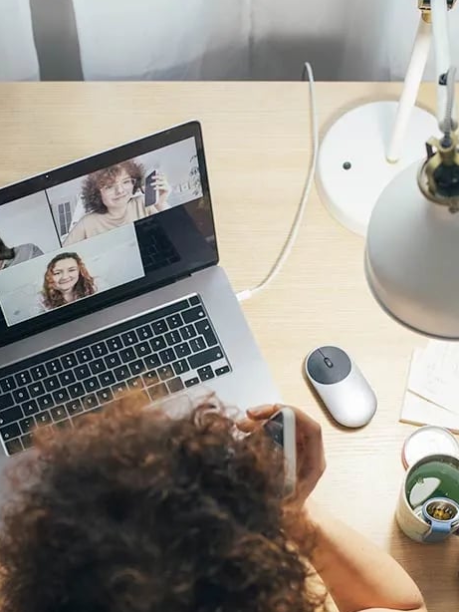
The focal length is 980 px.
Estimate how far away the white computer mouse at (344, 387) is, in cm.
110.3
